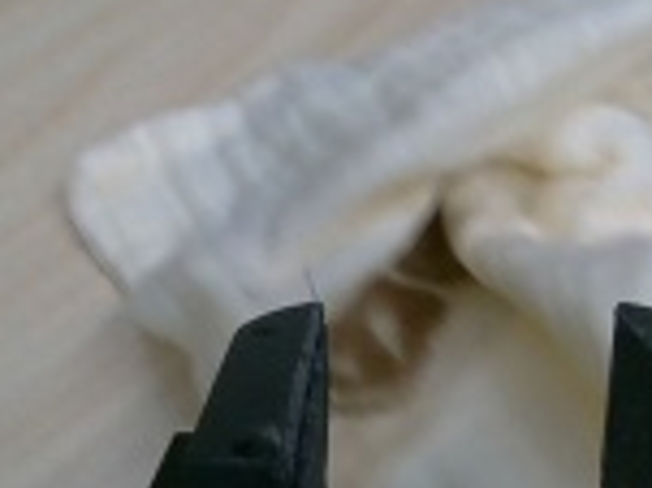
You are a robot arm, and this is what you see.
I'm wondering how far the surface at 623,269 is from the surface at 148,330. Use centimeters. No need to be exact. 8
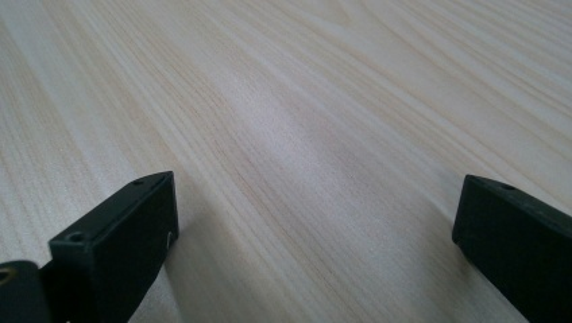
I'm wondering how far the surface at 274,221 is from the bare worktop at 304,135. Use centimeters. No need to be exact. 4
